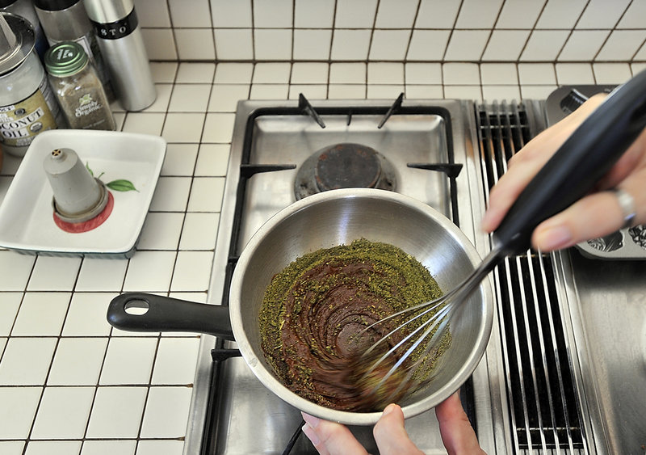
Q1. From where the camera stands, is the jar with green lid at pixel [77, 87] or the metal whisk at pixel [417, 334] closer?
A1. metal whisk

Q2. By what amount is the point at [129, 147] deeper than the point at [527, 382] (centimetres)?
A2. 12.5

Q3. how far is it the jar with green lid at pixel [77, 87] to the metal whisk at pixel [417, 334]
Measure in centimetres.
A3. 40.9

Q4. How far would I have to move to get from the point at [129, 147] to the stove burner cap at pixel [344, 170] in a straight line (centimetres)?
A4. 22.9

